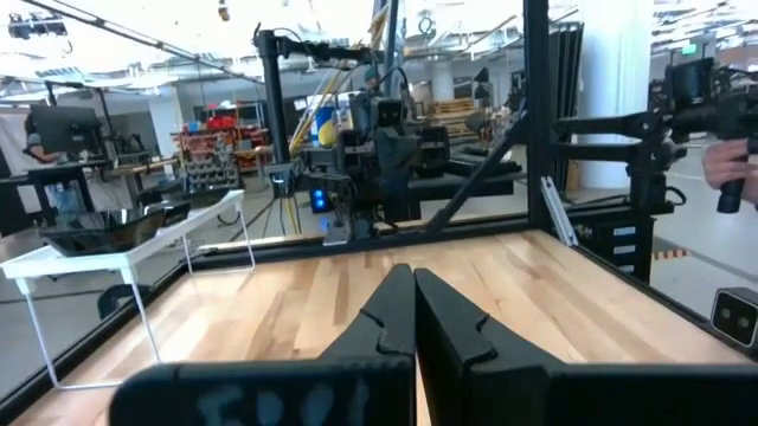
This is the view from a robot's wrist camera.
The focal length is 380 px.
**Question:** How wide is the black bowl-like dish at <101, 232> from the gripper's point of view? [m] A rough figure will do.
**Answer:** 0.04 m.

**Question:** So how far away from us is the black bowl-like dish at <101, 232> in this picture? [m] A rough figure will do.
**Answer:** 0.38 m.

